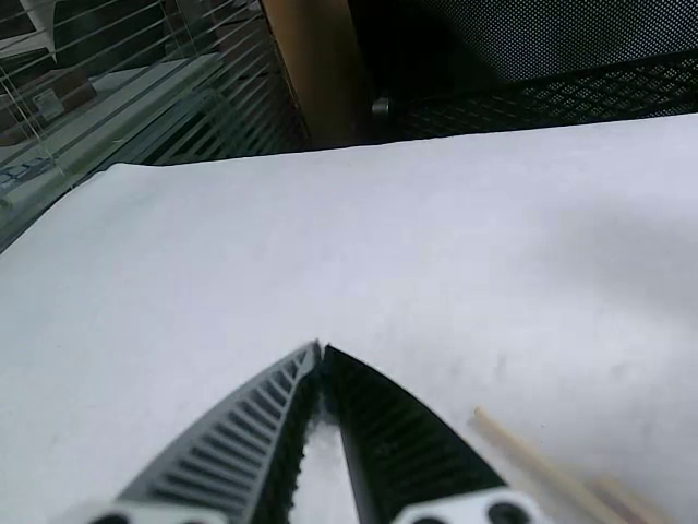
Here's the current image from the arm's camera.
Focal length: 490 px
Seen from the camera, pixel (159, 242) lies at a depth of 18 inches.
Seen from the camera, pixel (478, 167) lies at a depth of 16 inches.
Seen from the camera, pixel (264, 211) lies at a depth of 18 inches.
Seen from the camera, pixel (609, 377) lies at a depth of 9 inches.
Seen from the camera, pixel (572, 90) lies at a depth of 26 inches.
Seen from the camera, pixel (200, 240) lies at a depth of 17 inches.
